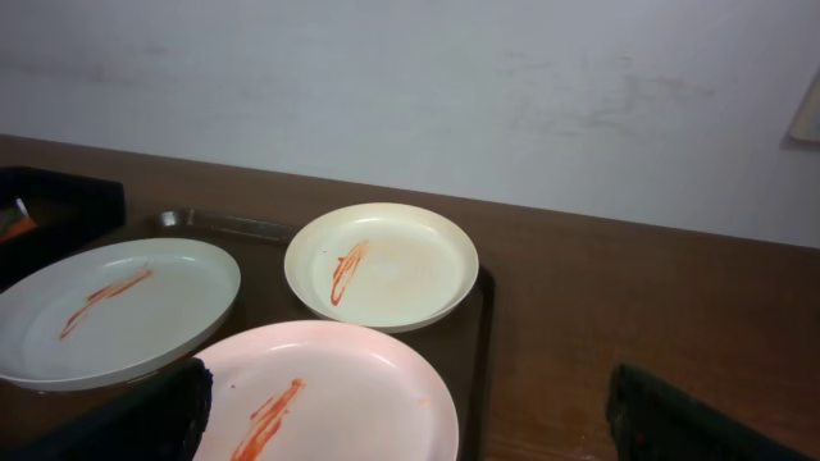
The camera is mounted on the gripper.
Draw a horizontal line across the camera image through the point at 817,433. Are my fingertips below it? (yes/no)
no
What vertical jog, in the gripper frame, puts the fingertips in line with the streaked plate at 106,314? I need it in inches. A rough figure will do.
6 down
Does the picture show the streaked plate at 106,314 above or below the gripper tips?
above
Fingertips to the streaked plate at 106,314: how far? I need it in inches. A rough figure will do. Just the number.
14
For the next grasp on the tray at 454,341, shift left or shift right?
right
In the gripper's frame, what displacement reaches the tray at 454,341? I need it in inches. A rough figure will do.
2 right, 7 down, 8 forward
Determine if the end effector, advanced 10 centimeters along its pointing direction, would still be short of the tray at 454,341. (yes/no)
yes
